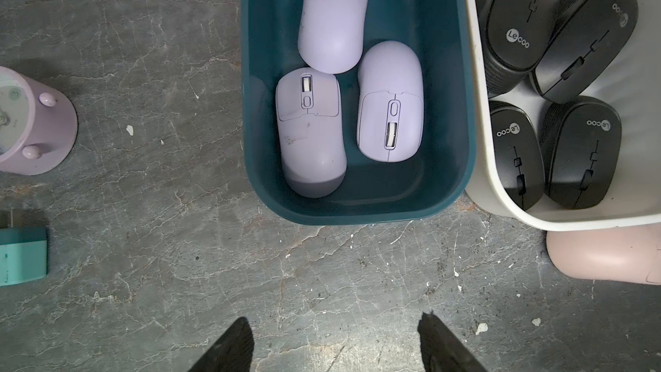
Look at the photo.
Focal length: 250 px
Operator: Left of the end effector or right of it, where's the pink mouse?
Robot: right
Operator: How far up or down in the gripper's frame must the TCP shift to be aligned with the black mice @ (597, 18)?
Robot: 4.5 inches up
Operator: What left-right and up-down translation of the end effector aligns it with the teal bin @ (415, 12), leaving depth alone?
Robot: 3.0 inches to the right / 5.0 inches up
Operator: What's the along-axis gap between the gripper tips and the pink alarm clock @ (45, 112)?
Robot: 6.3 inches
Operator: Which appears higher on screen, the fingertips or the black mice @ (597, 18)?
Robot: the black mice @ (597, 18)
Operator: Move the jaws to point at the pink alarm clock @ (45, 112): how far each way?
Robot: 10.0 inches to the left / 2.0 inches up
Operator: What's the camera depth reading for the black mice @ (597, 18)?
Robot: 7.7 inches
